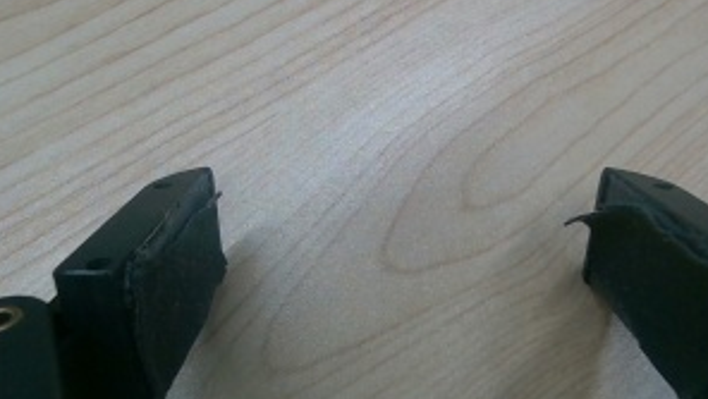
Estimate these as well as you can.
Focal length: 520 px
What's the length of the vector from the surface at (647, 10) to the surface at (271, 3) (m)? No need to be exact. 0.10 metres
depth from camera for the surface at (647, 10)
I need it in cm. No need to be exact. 13 centimetres
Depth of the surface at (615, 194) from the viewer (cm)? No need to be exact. 9 centimetres
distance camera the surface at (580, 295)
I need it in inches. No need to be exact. 4 inches
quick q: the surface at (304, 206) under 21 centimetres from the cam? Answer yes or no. Yes
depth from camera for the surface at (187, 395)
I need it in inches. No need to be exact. 4 inches
